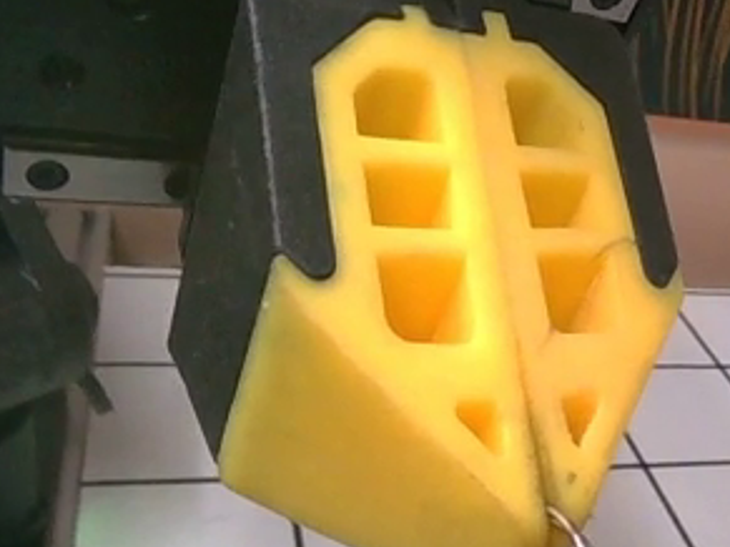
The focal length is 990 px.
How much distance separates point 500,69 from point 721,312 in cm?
64.8

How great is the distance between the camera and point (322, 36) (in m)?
0.113

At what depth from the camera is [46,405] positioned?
44.9cm

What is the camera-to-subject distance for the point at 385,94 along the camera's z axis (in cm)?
11.6

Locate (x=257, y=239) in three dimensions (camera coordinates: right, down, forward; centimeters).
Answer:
(-1.1, -0.3, 10.5)

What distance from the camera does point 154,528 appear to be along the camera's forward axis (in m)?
0.468

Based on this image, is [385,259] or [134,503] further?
[134,503]

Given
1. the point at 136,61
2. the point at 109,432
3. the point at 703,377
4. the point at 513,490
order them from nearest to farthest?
the point at 513,490, the point at 136,61, the point at 109,432, the point at 703,377

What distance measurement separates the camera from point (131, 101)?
147 millimetres

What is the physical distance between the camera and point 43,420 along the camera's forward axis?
44.6 cm

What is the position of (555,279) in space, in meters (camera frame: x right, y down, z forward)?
(0.022, 0.001, 0.114)

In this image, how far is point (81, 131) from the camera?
15.0cm

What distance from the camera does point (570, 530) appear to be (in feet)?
0.320

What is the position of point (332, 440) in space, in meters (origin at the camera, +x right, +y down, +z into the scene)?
(-0.003, 0.017, 0.104)

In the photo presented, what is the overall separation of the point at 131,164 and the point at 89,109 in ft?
0.040

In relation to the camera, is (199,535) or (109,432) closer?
(199,535)

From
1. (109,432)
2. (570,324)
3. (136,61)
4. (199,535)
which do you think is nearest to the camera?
(570,324)

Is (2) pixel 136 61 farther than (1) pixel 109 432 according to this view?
No

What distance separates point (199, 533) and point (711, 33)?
520 mm

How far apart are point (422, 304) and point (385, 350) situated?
0.037 feet

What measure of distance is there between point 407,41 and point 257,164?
0.025 meters

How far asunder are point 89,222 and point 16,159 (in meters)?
0.566

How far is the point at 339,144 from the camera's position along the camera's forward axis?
0.108 meters
